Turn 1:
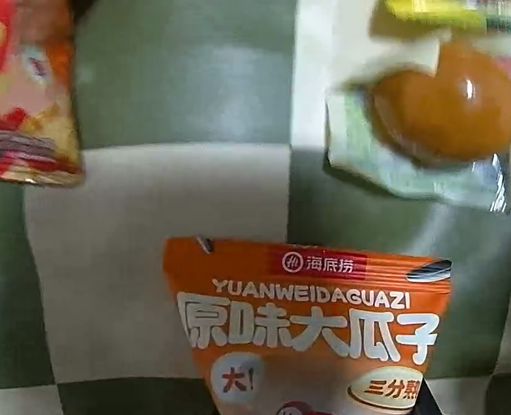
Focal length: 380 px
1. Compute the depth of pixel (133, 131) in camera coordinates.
144 millimetres.
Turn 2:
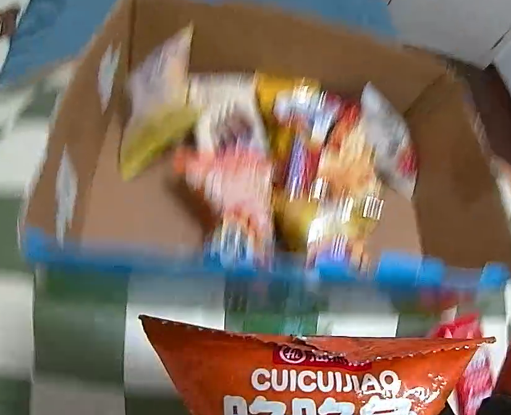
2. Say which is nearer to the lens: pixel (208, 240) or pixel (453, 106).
Should be pixel (208, 240).
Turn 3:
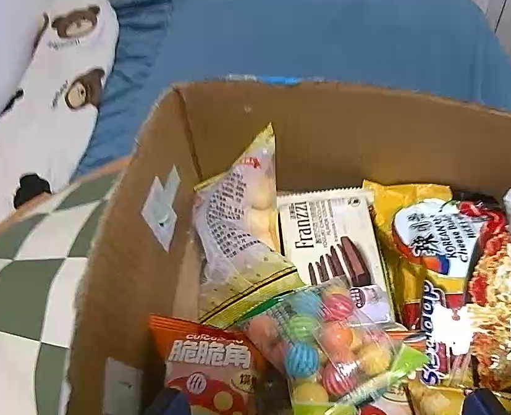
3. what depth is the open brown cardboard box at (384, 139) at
It's 254 millimetres away.
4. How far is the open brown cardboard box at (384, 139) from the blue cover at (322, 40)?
About 835 millimetres apart.
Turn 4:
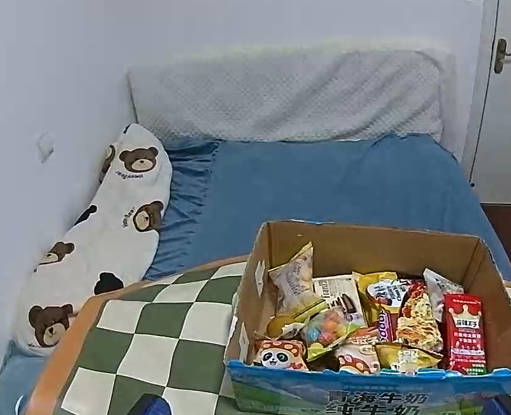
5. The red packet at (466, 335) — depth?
Its depth is about 436 millimetres.
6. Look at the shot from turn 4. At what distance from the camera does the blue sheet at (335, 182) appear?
Roughly 1452 millimetres.
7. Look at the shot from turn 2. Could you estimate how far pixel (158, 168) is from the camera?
The camera is 339 millimetres from pixel (158, 168).
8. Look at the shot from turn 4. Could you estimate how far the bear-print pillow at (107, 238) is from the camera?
It's roughly 1279 millimetres from the lens.
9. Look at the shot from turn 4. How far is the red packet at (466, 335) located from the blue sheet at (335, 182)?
About 1051 millimetres, straight-line.
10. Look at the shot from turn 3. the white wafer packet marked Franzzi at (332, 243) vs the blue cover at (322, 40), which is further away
The blue cover is further.
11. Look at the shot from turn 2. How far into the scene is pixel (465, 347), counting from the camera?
81 millimetres.
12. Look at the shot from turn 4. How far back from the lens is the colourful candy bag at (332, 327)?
It's roughly 449 millimetres from the lens.
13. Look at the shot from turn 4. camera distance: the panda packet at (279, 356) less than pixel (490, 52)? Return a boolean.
True
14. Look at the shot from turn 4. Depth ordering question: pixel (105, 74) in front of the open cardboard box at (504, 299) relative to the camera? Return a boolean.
False
